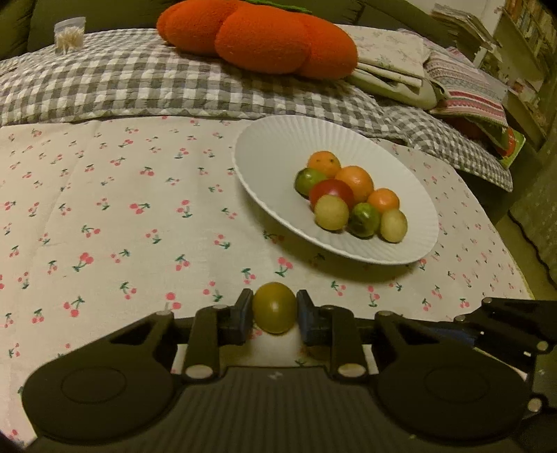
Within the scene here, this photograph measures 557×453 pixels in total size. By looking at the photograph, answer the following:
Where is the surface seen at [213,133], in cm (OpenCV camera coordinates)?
(-7.2, -11.9, 28.4)

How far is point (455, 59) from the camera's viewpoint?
495mm

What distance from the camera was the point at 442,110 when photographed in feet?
1.65

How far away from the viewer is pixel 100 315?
131mm

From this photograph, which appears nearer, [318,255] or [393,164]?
[318,255]

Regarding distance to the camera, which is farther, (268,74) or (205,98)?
(268,74)

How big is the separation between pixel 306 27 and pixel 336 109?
0.452 feet

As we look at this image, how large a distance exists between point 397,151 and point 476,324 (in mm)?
325

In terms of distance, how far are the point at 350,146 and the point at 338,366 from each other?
0.28 m

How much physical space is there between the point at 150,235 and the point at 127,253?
0.92 inches

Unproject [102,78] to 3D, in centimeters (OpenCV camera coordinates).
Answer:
(-23.0, -20.8, 24.1)

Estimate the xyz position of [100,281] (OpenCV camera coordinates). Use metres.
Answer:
(-0.120, 0.032, 0.146)

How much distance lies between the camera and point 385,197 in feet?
0.70

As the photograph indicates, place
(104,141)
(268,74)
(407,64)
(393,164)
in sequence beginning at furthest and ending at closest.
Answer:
(407,64), (268,74), (393,164), (104,141)

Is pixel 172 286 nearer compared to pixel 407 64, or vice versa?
pixel 172 286

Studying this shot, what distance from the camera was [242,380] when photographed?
56 millimetres

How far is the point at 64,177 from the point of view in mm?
189

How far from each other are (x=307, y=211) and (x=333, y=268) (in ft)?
0.18

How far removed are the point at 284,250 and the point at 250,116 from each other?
0.20m

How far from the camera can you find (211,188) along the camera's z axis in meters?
0.22

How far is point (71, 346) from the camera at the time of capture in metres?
0.11

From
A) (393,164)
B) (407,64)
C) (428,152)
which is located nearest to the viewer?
(393,164)

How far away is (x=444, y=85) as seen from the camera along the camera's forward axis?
484 mm
